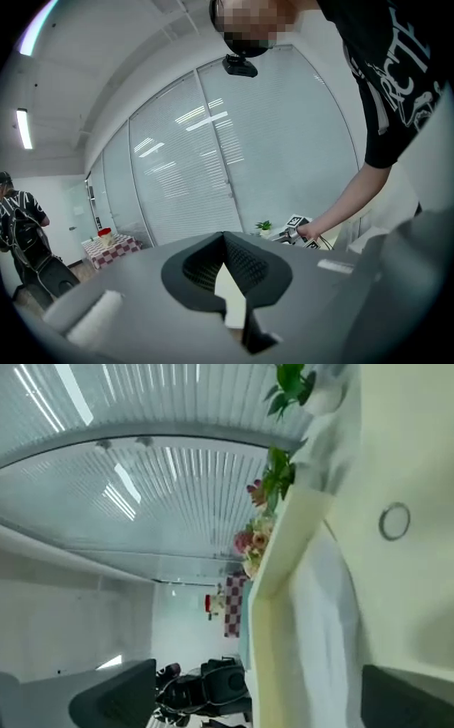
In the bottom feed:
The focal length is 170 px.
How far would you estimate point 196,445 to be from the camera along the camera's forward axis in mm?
388

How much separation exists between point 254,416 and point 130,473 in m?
0.382

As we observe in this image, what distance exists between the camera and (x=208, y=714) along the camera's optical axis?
113.2 centimetres

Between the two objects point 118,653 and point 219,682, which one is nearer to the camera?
point 219,682

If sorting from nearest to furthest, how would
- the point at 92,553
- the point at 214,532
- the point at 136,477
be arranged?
1. the point at 136,477
2. the point at 214,532
3. the point at 92,553

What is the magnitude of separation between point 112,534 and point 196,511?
67.7 cm

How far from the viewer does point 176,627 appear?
4014 millimetres

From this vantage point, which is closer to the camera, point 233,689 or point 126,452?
point 126,452

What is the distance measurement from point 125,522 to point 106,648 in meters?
4.115

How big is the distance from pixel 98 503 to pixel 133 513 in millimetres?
152

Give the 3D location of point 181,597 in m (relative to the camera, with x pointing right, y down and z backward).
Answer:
(-1.174, 1.262, -4.192)

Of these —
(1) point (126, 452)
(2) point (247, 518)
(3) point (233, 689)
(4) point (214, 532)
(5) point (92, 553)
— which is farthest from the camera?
(5) point (92, 553)

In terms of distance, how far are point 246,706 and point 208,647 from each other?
295.7 cm

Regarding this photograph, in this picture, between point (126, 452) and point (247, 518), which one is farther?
point (247, 518)

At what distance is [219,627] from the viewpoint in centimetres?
400.9

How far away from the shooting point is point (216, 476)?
496 mm

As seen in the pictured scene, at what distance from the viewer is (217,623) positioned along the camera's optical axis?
4029mm

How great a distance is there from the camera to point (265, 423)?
320 millimetres

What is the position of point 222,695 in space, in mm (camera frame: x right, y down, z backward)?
(-84, 1316, -1221)

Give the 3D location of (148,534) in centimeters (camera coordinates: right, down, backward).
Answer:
(-45.6, -7.5, -100.2)

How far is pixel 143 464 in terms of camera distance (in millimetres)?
459

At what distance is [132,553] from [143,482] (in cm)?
111.5

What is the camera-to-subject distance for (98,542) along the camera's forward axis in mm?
1208
